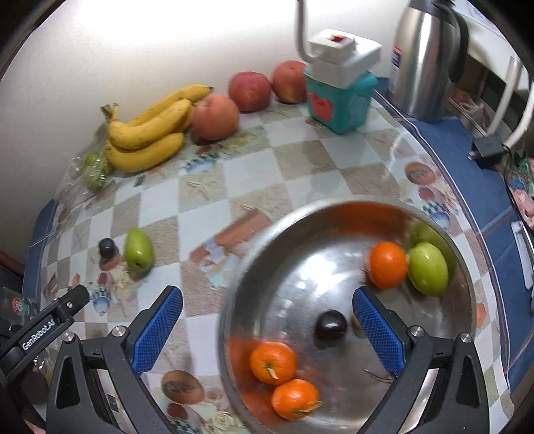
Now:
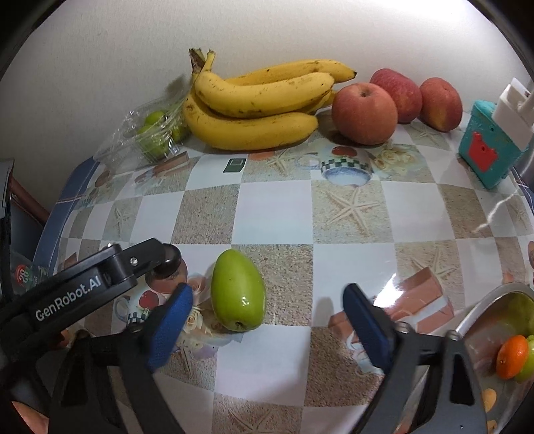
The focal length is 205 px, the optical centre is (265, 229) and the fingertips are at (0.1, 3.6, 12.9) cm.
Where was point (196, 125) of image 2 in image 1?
[114, 160]
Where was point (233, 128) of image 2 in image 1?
[135, 156]
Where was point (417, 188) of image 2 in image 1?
[253, 156]
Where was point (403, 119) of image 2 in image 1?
[253, 108]
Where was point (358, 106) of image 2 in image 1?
[201, 117]
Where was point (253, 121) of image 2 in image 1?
[145, 149]
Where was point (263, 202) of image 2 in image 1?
[153, 198]
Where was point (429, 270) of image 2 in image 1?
[257, 209]
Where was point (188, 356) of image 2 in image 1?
[124, 303]
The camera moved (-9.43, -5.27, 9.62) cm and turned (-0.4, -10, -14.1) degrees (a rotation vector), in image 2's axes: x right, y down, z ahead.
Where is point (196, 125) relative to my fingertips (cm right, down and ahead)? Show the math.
Same point in image 1: (114, 160)
Lens distortion: too large to triangulate
Depth by eye ≈ 21.3 cm
Right of the camera ≈ -8.4 cm
Down from the camera ≈ -12.6 cm
From the fingertips = (right, down, depth) - fingertips = (-8.4, -12.6, 21.3) - (0.1, 3.6, 12.9) = (-8.5, -16.2, 8.4) cm
Between the fingers? no
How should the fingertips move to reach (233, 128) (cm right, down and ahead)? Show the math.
Same point in image 1: (135, 156)
Lens distortion: too large to triangulate
Depth by eye ≈ 20.1 cm
Right of the camera ≈ -3.5 cm
Down from the camera ≈ -11.0 cm
From the fingertips = (right, down, depth) - fingertips = (-3.5, -11.0, 20.1) - (0.1, 3.6, 12.9) = (-3.6, -14.6, 7.2) cm
Between the fingers? no
